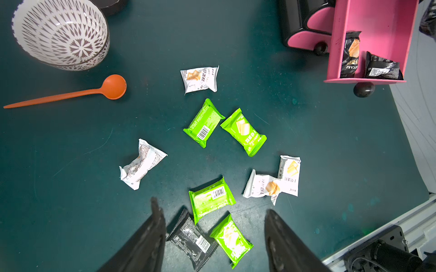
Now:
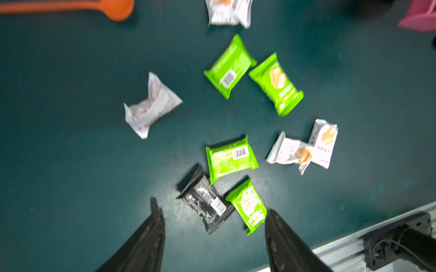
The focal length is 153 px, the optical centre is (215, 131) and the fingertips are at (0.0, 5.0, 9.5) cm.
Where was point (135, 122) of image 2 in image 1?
[129, 180]
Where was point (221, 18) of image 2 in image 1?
[194, 88]
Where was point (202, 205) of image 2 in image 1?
[188, 245]
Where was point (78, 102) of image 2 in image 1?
[81, 167]
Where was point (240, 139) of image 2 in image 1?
[218, 180]
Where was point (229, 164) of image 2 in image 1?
[209, 204]
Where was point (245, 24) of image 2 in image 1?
[212, 90]
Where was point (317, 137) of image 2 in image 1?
[283, 170]
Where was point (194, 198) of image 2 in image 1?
[181, 239]
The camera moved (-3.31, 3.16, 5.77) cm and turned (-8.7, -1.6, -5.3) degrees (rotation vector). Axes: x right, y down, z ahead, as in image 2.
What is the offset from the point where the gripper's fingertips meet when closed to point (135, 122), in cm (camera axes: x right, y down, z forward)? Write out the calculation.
Match in image 1: (129, 180)
Lens distortion: small, but non-square pixels can throw off triangulation
Estimated depth ≈ 19.0 cm
Right of the camera = (x - centre x) * depth / focal length = (135 - 215) * 19.0 / 153 = -9.9 cm
Down from the camera = (y - centre y) * depth / focal length = (122 - 131) * 19.0 / 153 = -1.1 cm
From the fingertips = (right, down, depth) - fingertips = (-9.9, -1.1, 19.0) - (0.0, 5.0, 9.5) = (-9.9, -6.1, 9.5) cm
Would the fingertips close on that exact spot? no
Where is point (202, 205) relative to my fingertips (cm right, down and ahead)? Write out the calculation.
Match in image 1: (188, 245)
Lens distortion: small
Without the rotation = (188, 245) rotated by (8.7, 1.6, 5.3) degrees = (186, 209)
Disparity in x = 186 - 202 = -16 px
Pixels from centre = 186 - 215 = -29 px
Depth = (focal length * move right - pixels from centre * move ahead) / disparity = (153 * (-3.31) - (-29) * 5.77) / (-16) = (-506.43 - (-167.33)) / (-16) = -339.1 / (-16) = 21.2 cm
Right of the camera ≈ -1.8 cm
Down from the camera ≈ 9.7 cm
From the fingertips = (right, down, depth) - fingertips = (-1.8, 9.7, 21.2) - (0.0, 5.0, 9.5) = (-1.8, 4.7, 11.7) cm
Would the fingertips close on that exact spot? no
